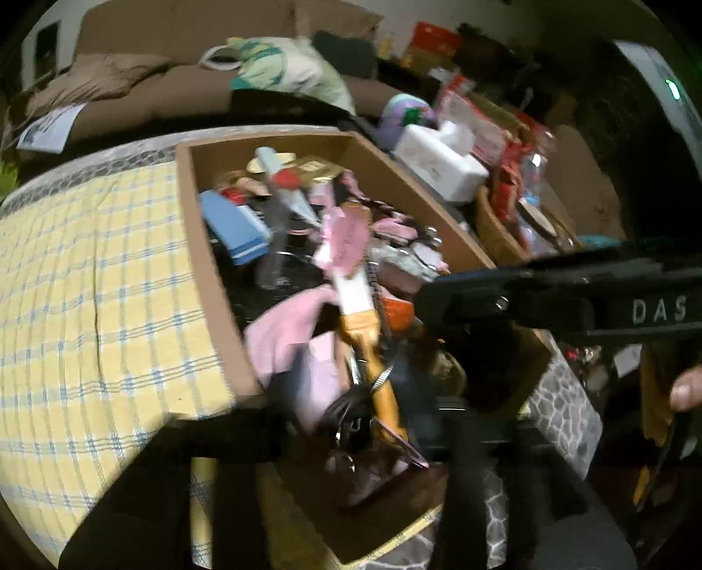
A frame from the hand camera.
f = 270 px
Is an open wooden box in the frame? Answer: yes
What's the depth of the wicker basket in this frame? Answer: 35.4 centimeters
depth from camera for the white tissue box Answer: 43.1 centimeters
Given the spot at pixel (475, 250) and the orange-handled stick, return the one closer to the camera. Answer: the orange-handled stick
